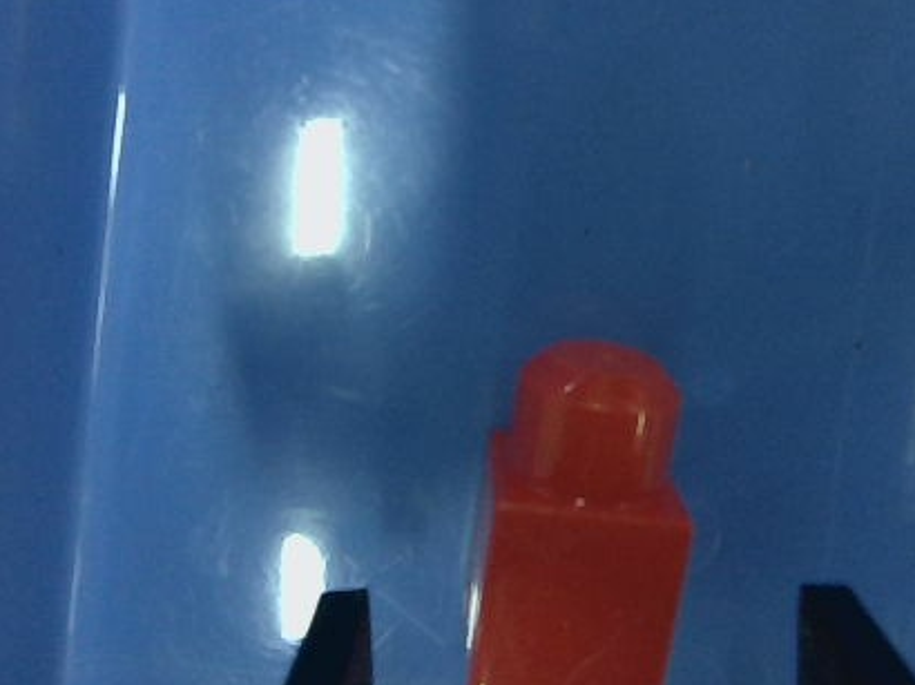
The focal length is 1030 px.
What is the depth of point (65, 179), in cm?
17.2
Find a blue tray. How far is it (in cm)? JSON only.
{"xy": [788, 63], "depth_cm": 18.1}
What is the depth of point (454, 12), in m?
0.176
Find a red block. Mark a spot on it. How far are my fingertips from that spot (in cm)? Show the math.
Where the fingertips would meet: pixel (581, 636), depth ≈ 16.0 cm
Red block: pixel (581, 585), depth ≈ 16.7 cm
Ahead = object depth - fingertip depth = 16.7 - 16.0 = 0.7 cm
Right of the fingertips ≈ 0.0 cm
Down from the fingertips ≈ -0.6 cm
Distance = √(ahead² + right² + down²) = √(0.7² + 0.0² + (-0.6)²) = 0.9 cm
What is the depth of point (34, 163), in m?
0.166
